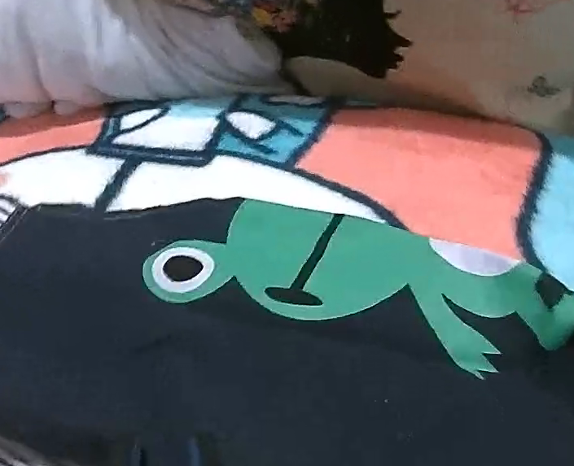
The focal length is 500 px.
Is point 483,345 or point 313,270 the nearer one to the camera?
point 483,345

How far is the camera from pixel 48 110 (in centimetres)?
39.4

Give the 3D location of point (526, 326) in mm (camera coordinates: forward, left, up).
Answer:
(153, -82, -27)

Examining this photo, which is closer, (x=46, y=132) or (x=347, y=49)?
(x=347, y=49)

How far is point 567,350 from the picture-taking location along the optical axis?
14.4 cm

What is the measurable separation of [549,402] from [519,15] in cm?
19.6

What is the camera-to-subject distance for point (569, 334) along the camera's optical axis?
0.144 meters

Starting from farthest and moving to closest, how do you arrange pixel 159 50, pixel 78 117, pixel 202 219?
pixel 78 117, pixel 159 50, pixel 202 219

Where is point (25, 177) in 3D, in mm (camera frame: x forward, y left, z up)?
(303, 172, 42)

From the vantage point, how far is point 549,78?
268mm

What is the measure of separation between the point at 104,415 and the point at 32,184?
21.3cm

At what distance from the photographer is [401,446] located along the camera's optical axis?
5.09 inches

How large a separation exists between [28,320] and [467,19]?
25.6 cm

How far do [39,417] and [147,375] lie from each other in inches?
1.49

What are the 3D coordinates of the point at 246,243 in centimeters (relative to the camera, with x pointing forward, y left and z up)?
(19.9, 1.6, -0.4)

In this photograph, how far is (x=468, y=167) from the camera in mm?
257

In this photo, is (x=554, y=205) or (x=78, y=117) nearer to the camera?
(x=554, y=205)

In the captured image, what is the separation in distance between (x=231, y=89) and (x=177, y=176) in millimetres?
99

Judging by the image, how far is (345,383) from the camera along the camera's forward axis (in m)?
0.147

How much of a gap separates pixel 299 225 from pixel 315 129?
0.110 m

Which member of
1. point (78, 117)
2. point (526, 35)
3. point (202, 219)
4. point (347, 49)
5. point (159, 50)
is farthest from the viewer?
point (78, 117)

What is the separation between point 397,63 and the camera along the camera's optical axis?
0.904 feet

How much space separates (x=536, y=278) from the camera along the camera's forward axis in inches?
6.25
